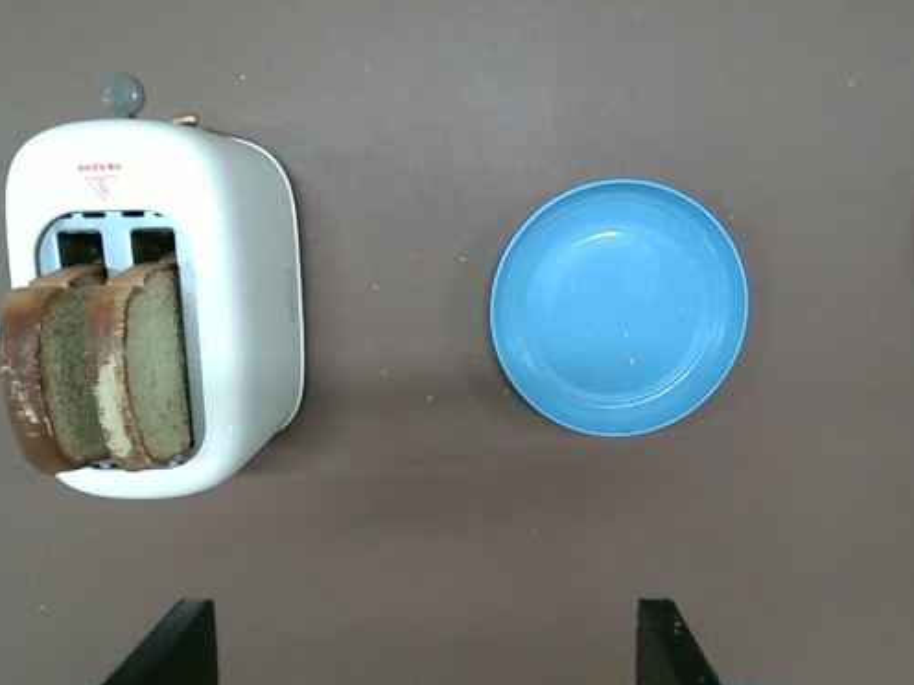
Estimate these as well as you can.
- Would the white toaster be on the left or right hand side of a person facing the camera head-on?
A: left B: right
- B
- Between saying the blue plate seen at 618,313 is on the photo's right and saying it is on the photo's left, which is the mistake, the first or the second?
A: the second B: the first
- A
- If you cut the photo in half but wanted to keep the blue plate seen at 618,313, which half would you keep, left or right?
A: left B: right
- B
